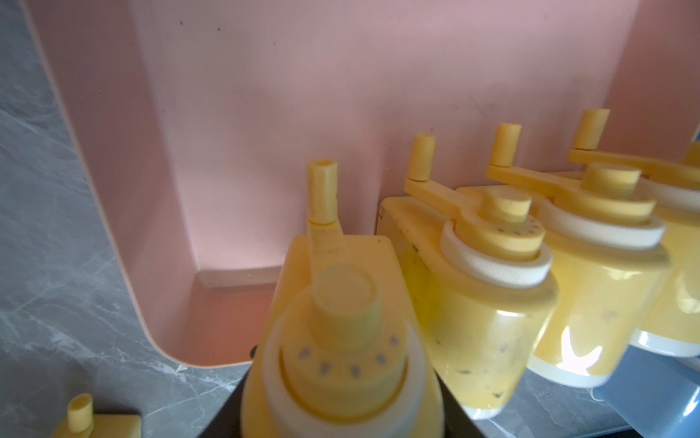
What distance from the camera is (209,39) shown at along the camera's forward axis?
0.353ft

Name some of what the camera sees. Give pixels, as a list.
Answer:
- eighth (341, 341)

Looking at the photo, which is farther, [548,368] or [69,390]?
[69,390]

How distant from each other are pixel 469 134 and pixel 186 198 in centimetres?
16.2

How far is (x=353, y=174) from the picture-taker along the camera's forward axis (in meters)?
0.141

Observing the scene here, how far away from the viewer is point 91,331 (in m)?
0.153

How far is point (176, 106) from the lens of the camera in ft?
0.377

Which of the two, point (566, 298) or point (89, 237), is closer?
point (566, 298)

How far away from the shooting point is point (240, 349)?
0.428 ft

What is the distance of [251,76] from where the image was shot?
0.378 feet

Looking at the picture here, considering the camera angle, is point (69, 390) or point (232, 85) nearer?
point (232, 85)

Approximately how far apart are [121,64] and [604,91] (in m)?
0.252

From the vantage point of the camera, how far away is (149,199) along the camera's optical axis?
0.365 ft

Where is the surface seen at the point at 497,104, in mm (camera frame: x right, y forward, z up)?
(88, 140, 59)

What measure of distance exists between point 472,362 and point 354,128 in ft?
0.362

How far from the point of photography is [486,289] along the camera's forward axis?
0.260ft

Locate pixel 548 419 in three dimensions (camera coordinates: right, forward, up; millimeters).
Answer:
(252, 299, -234)

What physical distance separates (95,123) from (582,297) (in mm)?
185
